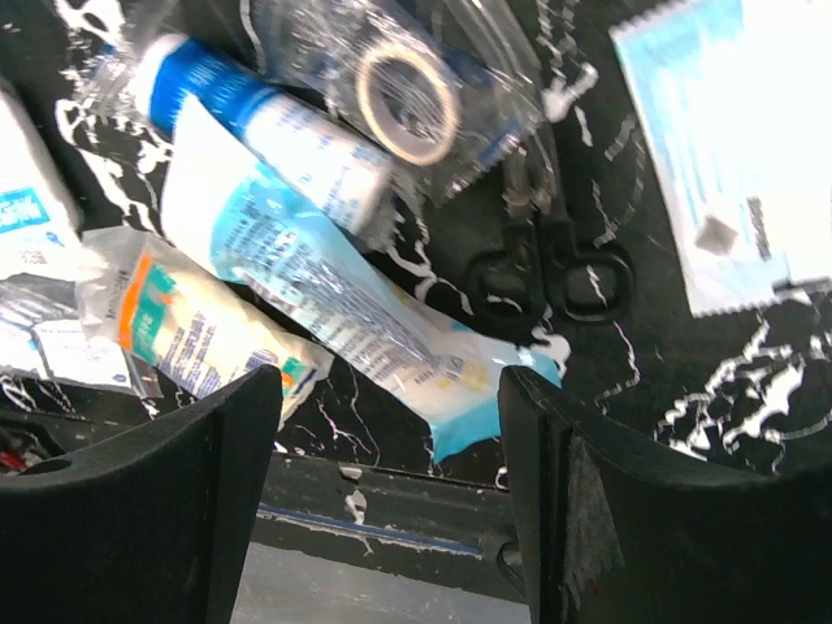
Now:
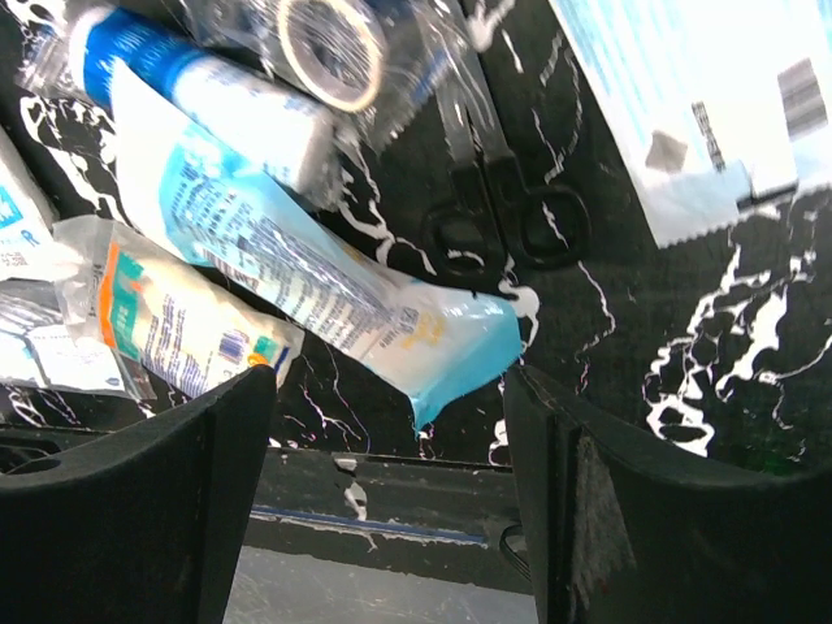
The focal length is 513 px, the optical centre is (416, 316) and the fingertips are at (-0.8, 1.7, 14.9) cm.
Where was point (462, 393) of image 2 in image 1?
[493, 434]
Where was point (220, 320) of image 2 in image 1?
[249, 339]
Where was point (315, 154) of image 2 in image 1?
[377, 201]
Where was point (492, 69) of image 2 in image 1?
[561, 140]
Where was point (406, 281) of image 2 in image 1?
[449, 325]
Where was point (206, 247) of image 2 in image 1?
[247, 272]
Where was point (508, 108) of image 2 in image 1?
[570, 177]
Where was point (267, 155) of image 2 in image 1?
[329, 198]
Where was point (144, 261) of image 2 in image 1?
[176, 275]
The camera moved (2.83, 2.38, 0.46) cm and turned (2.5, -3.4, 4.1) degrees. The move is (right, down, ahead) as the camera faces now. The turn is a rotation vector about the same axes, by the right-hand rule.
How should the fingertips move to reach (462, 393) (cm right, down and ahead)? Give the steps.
Same point in image 1: (493, 434)
Lens distortion: small
Corrected for the turn = (493, 434) rotated by (-2.5, 3.4, -4.1) degrees = (535, 452)
Parallax in x = 535 - 462 = 73 px
Pixels from centre = 535 - 416 = 119 px
Depth = (focal length * move right - pixels from centre * move ahead) / parallax = (513 * 2.83 - 119 * 0.46) / 73 = (1451.79 - 54.74) / 73 = 1397.05 / 73 = 19.1 cm
Right of the camera = (x - centre x) * depth / focal length = (462 - 416) * 19.1 / 513 = 1.7 cm
Down from the camera = (y - centre y) * depth / focal length = (393 - 316) * 19.1 / 513 = 2.9 cm
Offset = (right, down, depth) - fingertips = (1.7, 2.9, 19.1) - (-0.8, 1.7, 14.9) = (2.5, 1.2, 4.2) cm
Between the fingers? no
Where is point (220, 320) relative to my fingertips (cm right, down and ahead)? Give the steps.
Same point in image 1: (249, 339)
Lens distortion: small
Corrected for the turn = (249, 339) rotated by (-2.5, 3.4, -4.1) degrees = (284, 372)
Parallax in x = 284 - 220 = 64 px
Pixels from centre = 284 - 416 = -132 px
Depth = (focal length * move right - pixels from centre * move ahead) / parallax = (513 * 2.83 - (-132) * 0.46) / 64 = (1451.79 - (-60.72)) / 64 = 1512.51 / 64 = 23.6 cm
Right of the camera = (x - centre x) * depth / focal length = (220 - 416) * 23.6 / 513 = -9.0 cm
Down from the camera = (y - centre y) * depth / focal length = (320 - 316) * 23.6 / 513 = 0.2 cm
Offset = (right, down, depth) - fingertips = (-9.0, 0.2, 23.6) - (-0.8, 1.7, 14.9) = (-8.2, -1.5, 8.7) cm
Between the fingers? no
